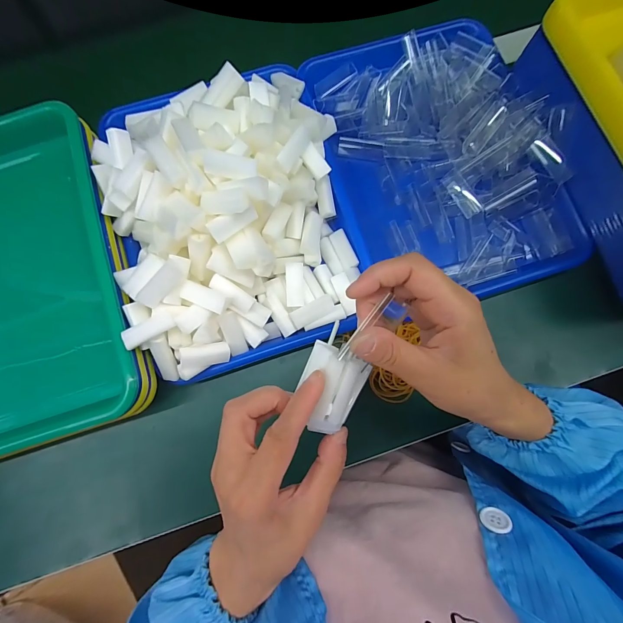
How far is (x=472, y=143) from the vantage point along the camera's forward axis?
354mm

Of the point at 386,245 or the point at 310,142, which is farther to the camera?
the point at 386,245

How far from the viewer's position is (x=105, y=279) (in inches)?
11.83

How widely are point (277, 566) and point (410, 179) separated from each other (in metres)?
0.387

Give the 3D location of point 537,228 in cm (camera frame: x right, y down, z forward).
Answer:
(26.1, -9.6, 37.2)

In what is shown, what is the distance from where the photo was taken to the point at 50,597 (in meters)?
0.508

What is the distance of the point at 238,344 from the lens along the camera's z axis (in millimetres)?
328

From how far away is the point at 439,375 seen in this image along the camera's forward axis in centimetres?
19.1

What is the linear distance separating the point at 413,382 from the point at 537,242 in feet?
0.966

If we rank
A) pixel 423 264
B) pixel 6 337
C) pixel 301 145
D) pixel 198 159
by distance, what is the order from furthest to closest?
pixel 6 337 > pixel 301 145 > pixel 198 159 > pixel 423 264

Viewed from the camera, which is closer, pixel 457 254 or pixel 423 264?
pixel 423 264

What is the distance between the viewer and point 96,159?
335 mm

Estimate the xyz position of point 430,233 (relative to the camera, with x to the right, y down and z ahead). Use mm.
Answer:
(136, -89, 366)

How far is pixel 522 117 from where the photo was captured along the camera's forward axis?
355 millimetres

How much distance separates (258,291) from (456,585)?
279 millimetres

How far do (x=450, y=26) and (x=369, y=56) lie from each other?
102 millimetres

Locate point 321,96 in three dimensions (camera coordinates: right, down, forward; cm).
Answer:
(1.3, -26.5, 39.6)

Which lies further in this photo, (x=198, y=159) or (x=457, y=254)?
(x=457, y=254)

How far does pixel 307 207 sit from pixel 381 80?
0.605 ft

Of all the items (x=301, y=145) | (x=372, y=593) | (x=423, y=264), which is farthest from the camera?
(x=301, y=145)

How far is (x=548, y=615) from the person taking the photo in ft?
0.574

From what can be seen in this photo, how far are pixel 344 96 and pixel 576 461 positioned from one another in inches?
17.00

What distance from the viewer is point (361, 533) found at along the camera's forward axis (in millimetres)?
253
